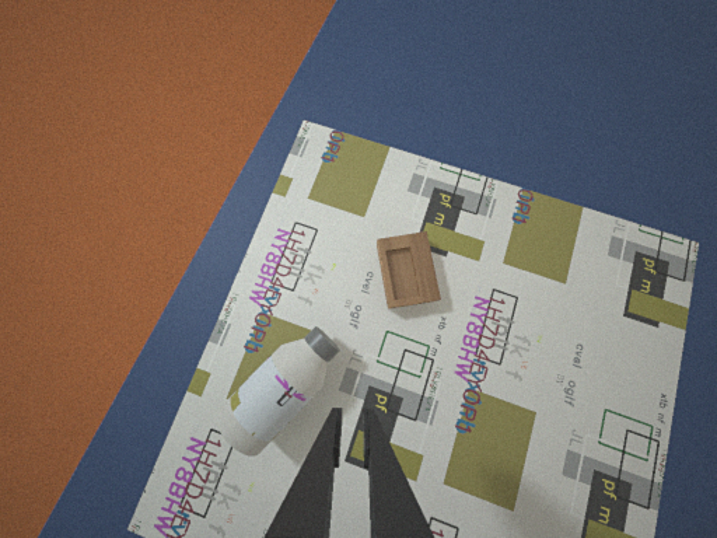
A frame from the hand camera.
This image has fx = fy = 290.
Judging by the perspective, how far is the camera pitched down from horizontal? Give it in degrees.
80
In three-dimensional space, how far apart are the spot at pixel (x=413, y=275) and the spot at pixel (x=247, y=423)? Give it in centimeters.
18
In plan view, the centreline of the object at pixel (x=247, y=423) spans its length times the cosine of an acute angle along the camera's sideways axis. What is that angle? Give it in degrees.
46
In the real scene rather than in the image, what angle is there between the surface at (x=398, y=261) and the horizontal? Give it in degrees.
0
